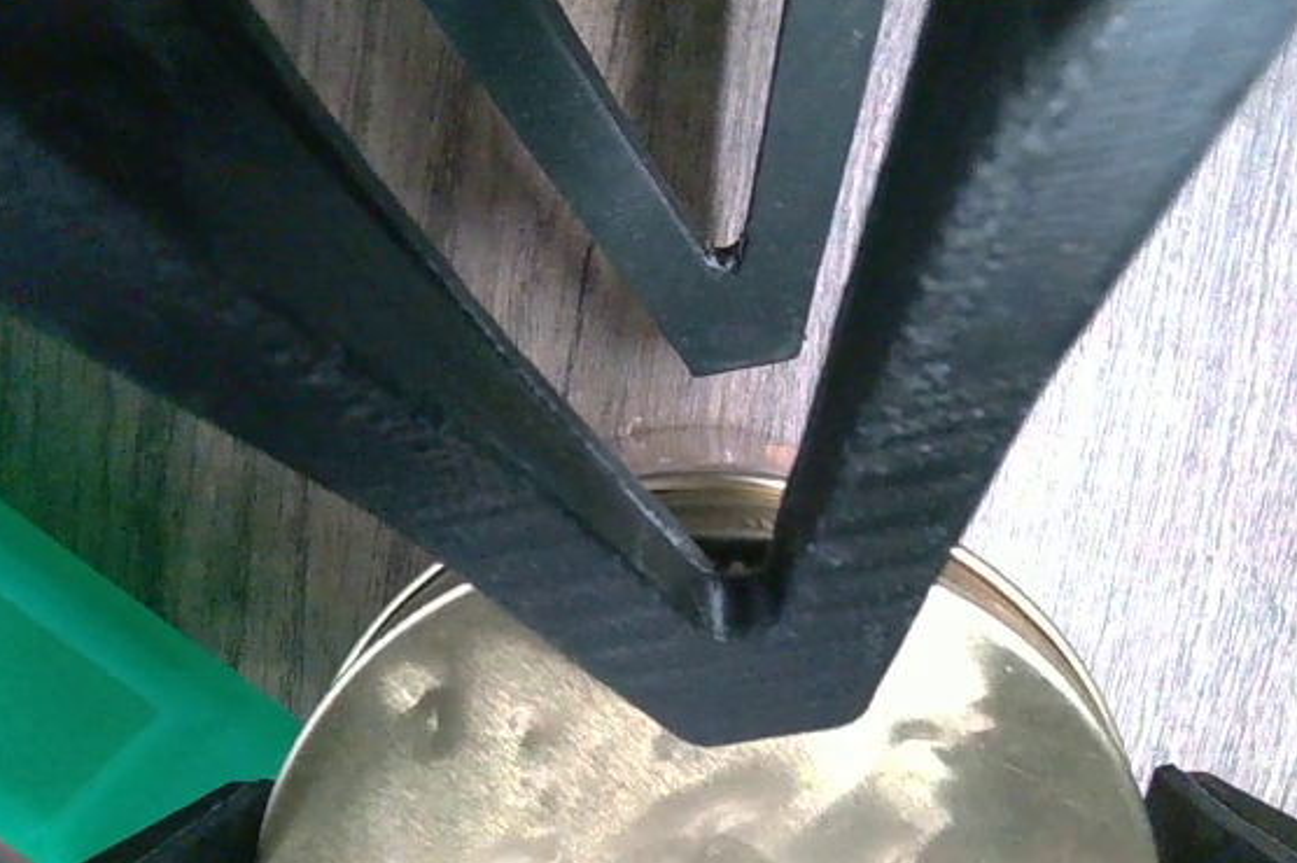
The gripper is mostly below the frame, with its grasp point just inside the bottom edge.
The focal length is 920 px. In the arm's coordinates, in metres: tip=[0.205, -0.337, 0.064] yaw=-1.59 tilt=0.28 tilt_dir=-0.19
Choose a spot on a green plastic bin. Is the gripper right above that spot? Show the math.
Green plastic bin: pixel (101, 721)
Where the gripper would land: (719, 830)
Error right in the image ≈ -0.073 m
Error up in the image ≈ 0.007 m
Image right, in the arm's axes = (cos(yaw), sin(yaw)) = (cos(-1.59), sin(-1.59)) = (-0.019, -1.000)
Image up, in the arm's axes = (-sin(yaw), cos(yaw)) = (1.000, -0.019)
Move = error right * image right + error up * image up = -0.073 * (-0.019, -1.000) + 0.007 * (1.000, -0.019) = (0.008, 0.073) m
New position = tip + move = (0.205, -0.337) + (0.008, 0.073) = (0.213, -0.264) m
Length of the move = sqrt(0.008^2 + 0.073^2) = 0.073 m
Lined up (within 0.02 m)? 0.073 >= 0.02, so no
